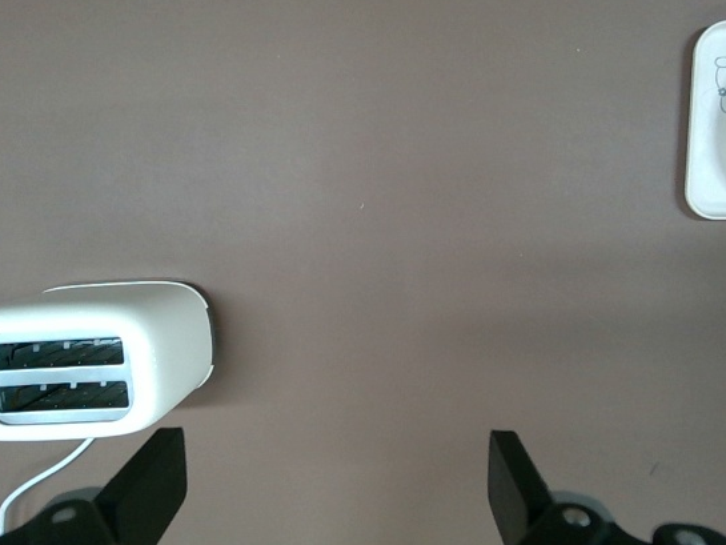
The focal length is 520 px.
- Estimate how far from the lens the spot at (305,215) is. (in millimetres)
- 614 mm
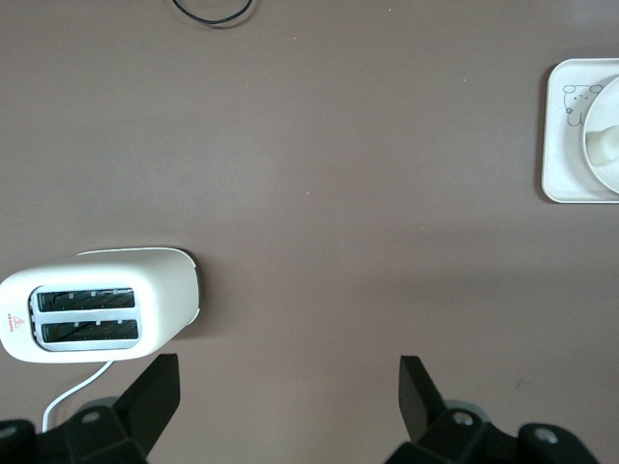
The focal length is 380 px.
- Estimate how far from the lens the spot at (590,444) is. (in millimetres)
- 640 mm
